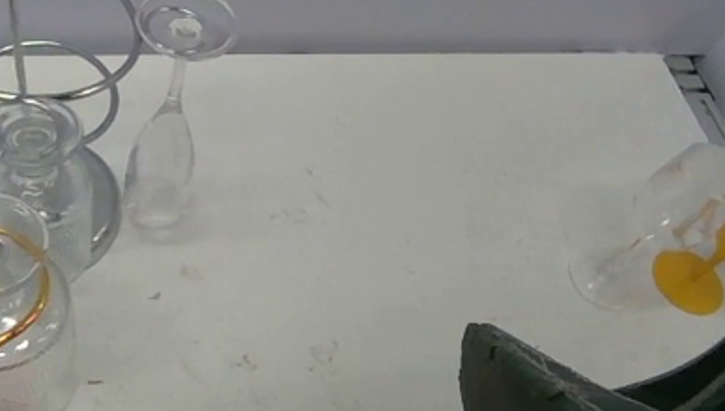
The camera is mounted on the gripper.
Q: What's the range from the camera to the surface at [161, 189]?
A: I'd say 66.7 centimeters.
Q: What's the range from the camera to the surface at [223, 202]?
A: I'd say 75.3 centimeters.
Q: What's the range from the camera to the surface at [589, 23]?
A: I'd say 98.7 centimeters.
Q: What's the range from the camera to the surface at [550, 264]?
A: I'd say 82.1 centimeters.
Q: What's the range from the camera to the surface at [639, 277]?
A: I'd say 84.3 centimeters.
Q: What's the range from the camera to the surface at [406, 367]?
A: I'd say 71.2 centimeters.
